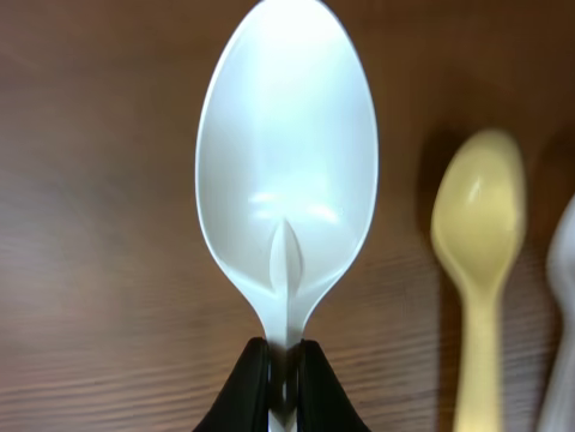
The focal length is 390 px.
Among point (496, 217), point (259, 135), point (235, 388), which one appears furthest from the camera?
point (496, 217)

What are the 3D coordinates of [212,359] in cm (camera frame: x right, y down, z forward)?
(-2.9, 5.6, 15.2)

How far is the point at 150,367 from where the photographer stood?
0.15 metres

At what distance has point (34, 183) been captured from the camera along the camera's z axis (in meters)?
0.15

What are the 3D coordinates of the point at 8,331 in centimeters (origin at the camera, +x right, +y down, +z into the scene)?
(-10.9, 4.5, 14.9)

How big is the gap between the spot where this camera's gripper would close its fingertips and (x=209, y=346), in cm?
6.6

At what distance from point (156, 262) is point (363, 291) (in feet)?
0.27

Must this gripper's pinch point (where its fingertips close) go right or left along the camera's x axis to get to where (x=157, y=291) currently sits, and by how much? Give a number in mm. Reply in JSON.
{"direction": "left", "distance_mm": 49}

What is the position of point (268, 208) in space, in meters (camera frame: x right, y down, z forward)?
(-0.006, -0.002, 0.118)

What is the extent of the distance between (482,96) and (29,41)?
172 millimetres

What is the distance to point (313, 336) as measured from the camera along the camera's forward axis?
0.500 ft

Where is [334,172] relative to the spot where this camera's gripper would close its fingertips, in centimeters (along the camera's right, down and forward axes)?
(1.6, -4.8, 2.6)

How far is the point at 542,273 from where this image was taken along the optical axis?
0.502 ft

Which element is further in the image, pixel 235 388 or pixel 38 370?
pixel 38 370

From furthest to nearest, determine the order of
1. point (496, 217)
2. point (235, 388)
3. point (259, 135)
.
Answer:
point (496, 217) > point (259, 135) > point (235, 388)

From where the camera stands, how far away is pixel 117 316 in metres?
0.15

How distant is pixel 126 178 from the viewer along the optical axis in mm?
146

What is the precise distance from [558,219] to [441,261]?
49 mm

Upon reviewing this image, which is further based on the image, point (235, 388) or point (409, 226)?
point (409, 226)

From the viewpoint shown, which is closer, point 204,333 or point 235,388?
point 235,388

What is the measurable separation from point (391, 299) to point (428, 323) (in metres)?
0.02

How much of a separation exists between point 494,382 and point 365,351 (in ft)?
0.16

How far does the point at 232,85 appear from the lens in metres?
0.11

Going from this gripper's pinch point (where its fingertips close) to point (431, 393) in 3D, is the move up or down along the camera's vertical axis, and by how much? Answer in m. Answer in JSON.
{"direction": "down", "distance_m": 0.036}

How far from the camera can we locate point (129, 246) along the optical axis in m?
0.15

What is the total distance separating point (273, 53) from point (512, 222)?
102mm

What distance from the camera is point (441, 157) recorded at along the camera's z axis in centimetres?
14.9
